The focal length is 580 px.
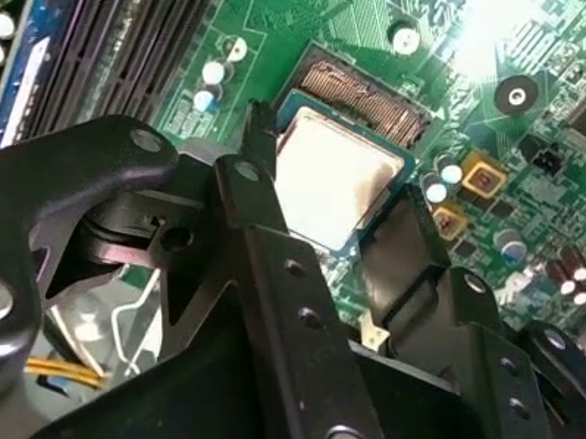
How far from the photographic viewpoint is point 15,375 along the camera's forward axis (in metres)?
0.066

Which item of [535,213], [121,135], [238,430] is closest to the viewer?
[238,430]

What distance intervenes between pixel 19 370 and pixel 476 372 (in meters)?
0.068

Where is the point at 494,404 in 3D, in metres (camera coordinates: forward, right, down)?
(0.087, 0.030, 0.027)

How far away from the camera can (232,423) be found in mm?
69

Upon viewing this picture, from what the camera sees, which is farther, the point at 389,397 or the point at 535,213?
the point at 535,213

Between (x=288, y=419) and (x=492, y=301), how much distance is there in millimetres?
70

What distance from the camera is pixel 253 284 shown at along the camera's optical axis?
0.085m

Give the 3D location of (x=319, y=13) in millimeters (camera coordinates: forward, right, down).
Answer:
(156, 7, -55)

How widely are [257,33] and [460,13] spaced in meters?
0.055

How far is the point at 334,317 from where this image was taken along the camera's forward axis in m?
0.085

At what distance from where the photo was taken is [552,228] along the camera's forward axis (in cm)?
19.1

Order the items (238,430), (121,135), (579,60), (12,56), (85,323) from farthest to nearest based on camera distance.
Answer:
(85,323) > (579,60) > (12,56) > (121,135) > (238,430)

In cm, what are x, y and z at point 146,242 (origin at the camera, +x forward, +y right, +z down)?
(10.9, -2.8, 0.4)

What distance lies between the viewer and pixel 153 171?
4.07 inches

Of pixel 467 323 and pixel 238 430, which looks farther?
pixel 467 323

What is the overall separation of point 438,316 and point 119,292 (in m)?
0.139

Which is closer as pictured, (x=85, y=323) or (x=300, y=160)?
(x=300, y=160)

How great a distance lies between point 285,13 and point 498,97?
0.065 meters

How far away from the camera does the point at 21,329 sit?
65mm

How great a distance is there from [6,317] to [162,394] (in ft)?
0.064

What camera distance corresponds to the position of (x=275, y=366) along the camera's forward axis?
7.3 cm

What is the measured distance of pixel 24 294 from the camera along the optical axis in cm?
6.8
